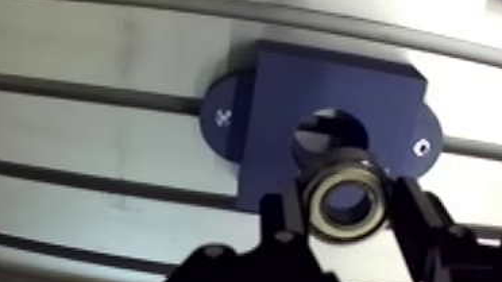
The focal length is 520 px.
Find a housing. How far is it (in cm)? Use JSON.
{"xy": [275, 111], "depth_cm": 22.2}
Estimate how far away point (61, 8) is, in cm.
22.7
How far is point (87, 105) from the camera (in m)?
0.248
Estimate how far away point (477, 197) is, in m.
0.268
